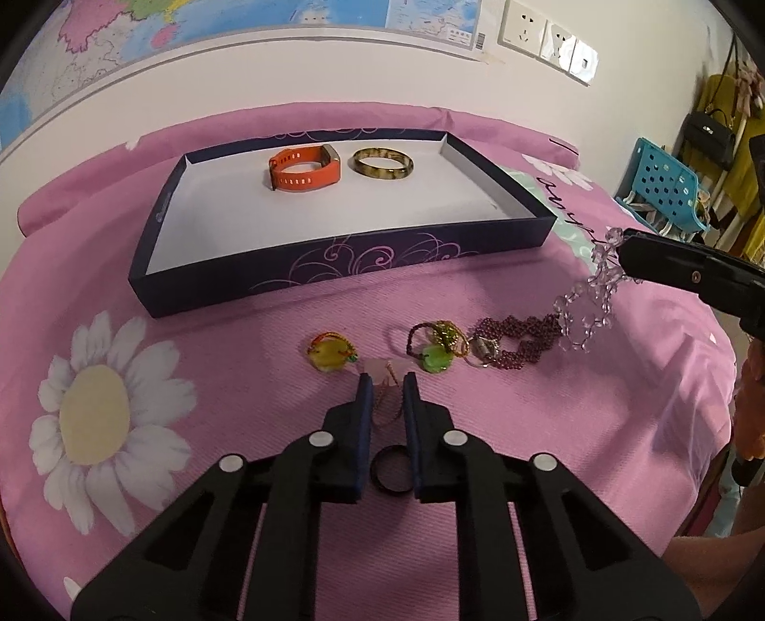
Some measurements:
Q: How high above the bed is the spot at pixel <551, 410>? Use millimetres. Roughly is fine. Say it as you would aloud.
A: zero millimetres
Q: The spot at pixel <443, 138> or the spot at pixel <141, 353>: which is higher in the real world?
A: the spot at pixel <443, 138>
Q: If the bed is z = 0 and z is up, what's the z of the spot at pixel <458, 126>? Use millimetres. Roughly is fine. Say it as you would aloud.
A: nineteen millimetres
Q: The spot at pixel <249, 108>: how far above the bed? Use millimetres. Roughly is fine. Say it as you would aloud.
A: forty-one millimetres
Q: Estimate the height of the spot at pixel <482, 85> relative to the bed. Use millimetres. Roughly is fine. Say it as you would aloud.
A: ninety-three millimetres
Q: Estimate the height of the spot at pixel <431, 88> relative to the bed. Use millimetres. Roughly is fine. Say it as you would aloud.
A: seventy millimetres
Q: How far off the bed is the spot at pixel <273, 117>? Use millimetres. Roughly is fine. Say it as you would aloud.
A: twenty-eight millimetres
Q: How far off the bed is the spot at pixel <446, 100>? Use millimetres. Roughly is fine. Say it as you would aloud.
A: fifty-five millimetres
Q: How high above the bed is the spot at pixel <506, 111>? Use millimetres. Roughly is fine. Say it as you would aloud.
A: fifty-seven millimetres
